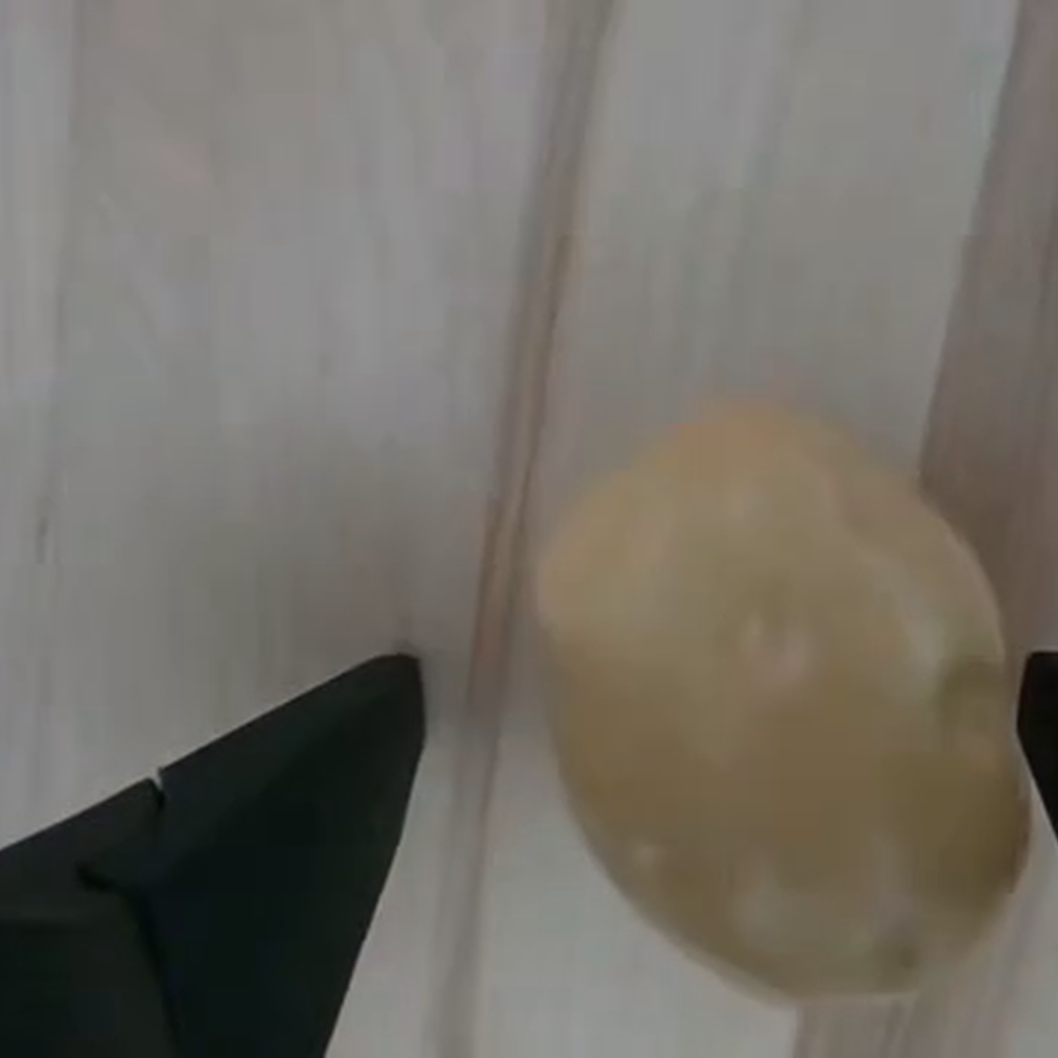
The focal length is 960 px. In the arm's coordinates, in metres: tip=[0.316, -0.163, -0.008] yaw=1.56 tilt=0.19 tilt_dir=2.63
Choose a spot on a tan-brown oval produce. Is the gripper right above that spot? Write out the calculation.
Tan-brown oval produce: pixel (780, 692)
Where the gripper would land: (727, 703)
Gap right in the image ≈ 0.001 m
Gap up in the image ≈ 0.009 m
Image right, in the arm's axes = (cos(yaw), sin(yaw)) = (cos(1.56), sin(1.56)) = (0.011, 1.000)
Image up, in the arm's axes = (-sin(yaw), cos(yaw)) = (-1.000, 0.011)
Move = gap right × image right + gap up × image up = 0.001 × (0.011, 1.000) + 0.009 × (-1.000, 0.011) = (-0.009, 0.001) m
Target = tip + move = (0.316, -0.163) + (-0.009, 0.001) = (0.307, -0.162) m
Distance to move = √((-0.009)² + 0.001²) = 0.009 m
Lined up (within 0.02 m)? 0.009 < 0.02, so yes
